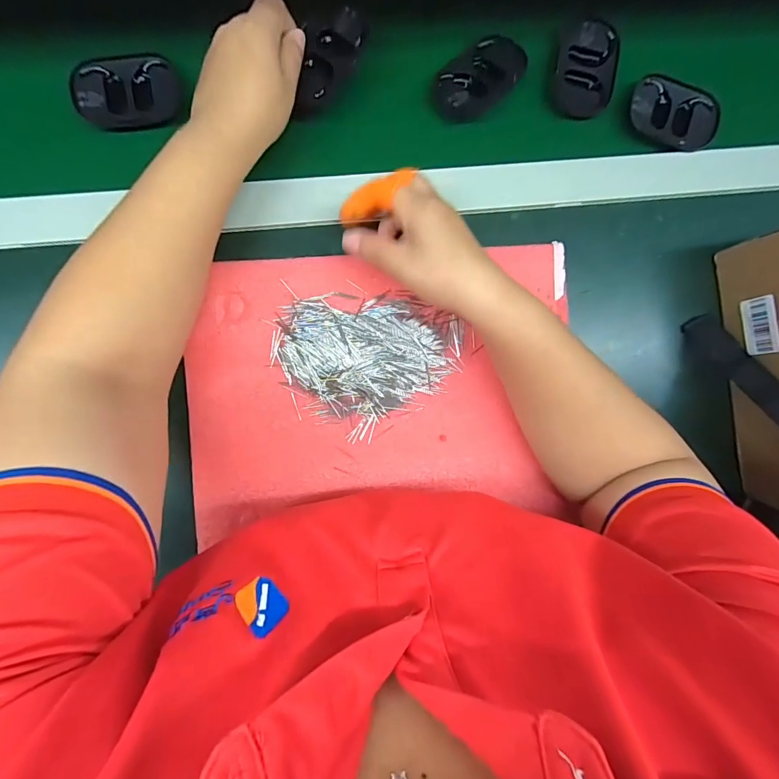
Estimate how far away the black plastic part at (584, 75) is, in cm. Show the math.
Opposite edges: (595, 19), (576, 119)
True size ≈ 9.8 cm
Apparent size = sqrt((595 - 576)^2 + (119 - 19)^2) = 102 px
Focal length ≈ 410 px
Depth = focal length * true size / apparent size = 410 * 9.8 / 102 = 39.4 cm
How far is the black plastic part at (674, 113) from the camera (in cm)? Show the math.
Opposite edges: (630, 97), (717, 130)
True size ≈ 8.8 cm
Apparent size = sqrt((717 - 630)^2 + (130 - 97)^2) = 93 px
Depth = focal length * true size / apparent size = 410 * 8.8 / 93 = 38.8 cm
